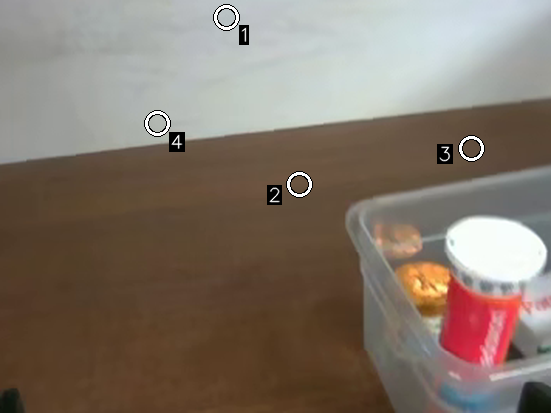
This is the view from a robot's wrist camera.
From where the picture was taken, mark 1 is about 22 in away.
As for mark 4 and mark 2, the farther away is mark 4.
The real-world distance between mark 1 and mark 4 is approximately 6 in.
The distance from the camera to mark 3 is 21 in.
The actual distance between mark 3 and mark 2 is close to 8 in.
